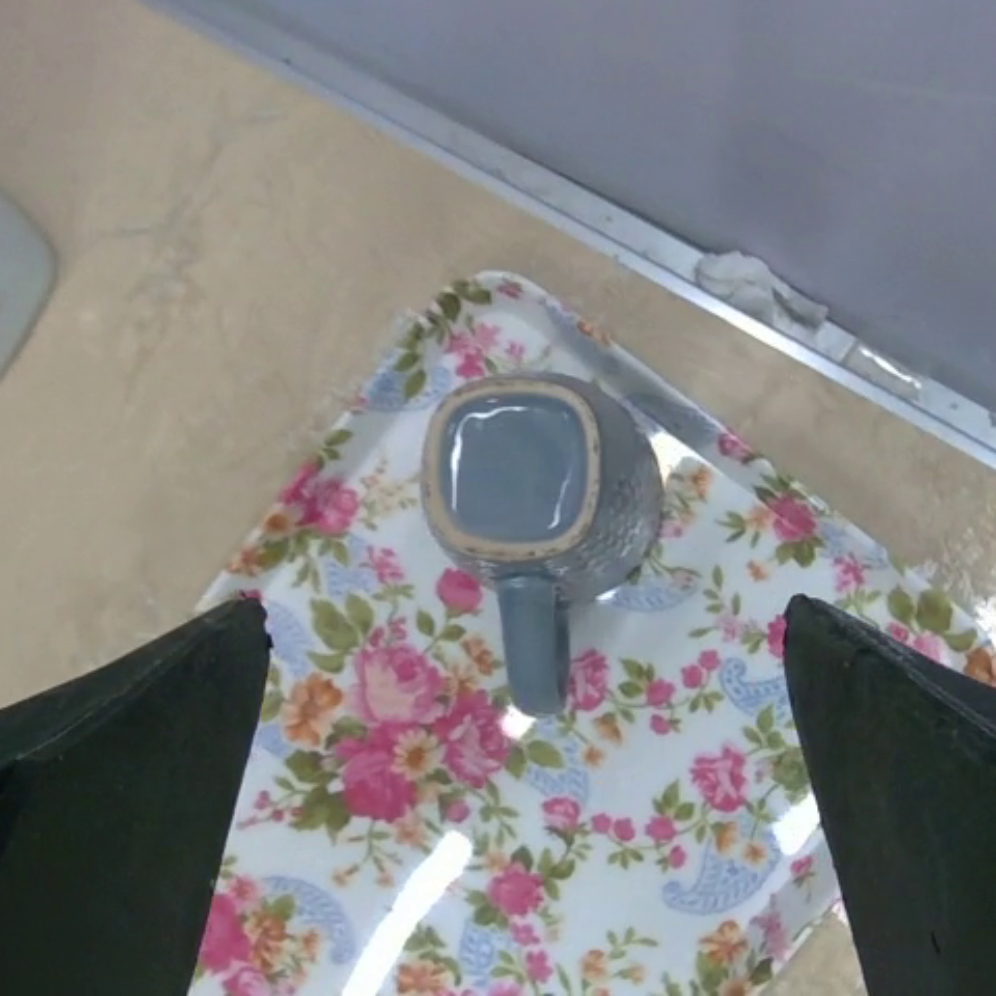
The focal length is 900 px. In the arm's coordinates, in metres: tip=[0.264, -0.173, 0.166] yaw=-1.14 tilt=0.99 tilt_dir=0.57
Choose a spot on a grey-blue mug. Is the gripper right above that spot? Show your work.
Grey-blue mug: at (538, 482)
Where the gripper would land: (613, 662)
Gap right in the picture ≈ -0.006 m
Gap up in the picture ≈ 0.042 m
Picture right, in the arm's axes = (cos(yaw), sin(yaw)) = (cos(-1.14), sin(-1.14)) = (0.418, -0.909)
Picture up, in the arm's axes = (-sin(yaw), cos(yaw)) = (0.909, 0.418)
Move = gap right × picture right + gap up × picture up = -0.006 × (0.418, -0.909) + 0.042 × (0.909, 0.418) = (0.036, 0.023) m
Goal = tip + move = (0.264, -0.173) + (0.036, 0.023) = (0.300, -0.150) m
Length of the move = √(0.036² + 0.023²) = 0.043 m
Lined up (within 0.02 m)? 0.043 ≥ 0.02, so no
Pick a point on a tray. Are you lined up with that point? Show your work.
Tray: at (482, 849)
Where the gripper would land: (613, 662)
Gap right in the picture ≈ -0.044 m
Gap up in the picture ≈ -0.060 m
Picture right, in the arm's axes = (cos(yaw), sin(yaw)) = (cos(-1.14), sin(-1.14)) = (0.418, -0.909)
Picture up, in the arm's axes = (-sin(yaw), cos(yaw)) = (0.909, 0.418)
Move = gap right × picture right + gap up × picture up = -0.044 × (0.418, -0.909) + (-0.060) × (0.909, 0.418) = (-0.073, 0.015) m
Goal = tip + move = (0.264, -0.173) + (-0.073, 0.015) = (0.191, -0.158) m
Length of the move = √((-0.073)² + 0.015²) = 0.075 m
Lined up (within 0.02 m)? 0.075 ≥ 0.02, so no
